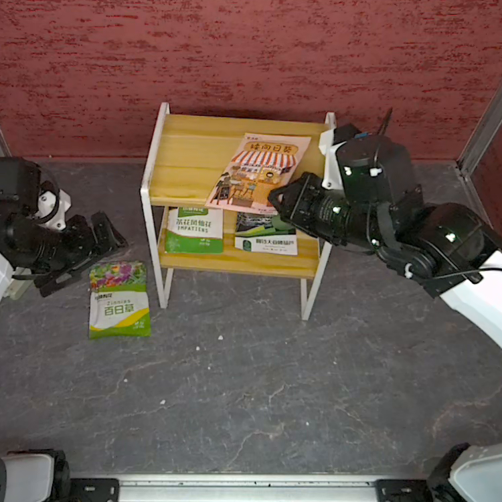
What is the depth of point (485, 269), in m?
0.44
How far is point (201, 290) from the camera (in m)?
1.00
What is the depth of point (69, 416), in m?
0.84
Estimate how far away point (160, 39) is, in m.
1.00
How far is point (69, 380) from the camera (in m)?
0.88
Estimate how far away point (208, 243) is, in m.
0.88
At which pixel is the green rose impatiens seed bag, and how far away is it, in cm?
(189, 229), 89.2 cm
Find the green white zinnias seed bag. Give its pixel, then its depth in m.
(120, 300), 0.973 m
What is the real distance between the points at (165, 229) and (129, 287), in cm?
18.7
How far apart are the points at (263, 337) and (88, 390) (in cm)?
33.7
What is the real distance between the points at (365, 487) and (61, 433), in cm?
51.2
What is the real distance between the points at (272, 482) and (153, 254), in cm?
41.7
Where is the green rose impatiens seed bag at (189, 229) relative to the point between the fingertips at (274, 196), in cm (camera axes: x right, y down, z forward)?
-13.1, 5.7, 20.6
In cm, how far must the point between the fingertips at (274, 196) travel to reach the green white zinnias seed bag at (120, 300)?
44.6
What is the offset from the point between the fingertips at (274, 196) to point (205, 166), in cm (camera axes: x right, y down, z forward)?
-10.0, -4.8, 7.9
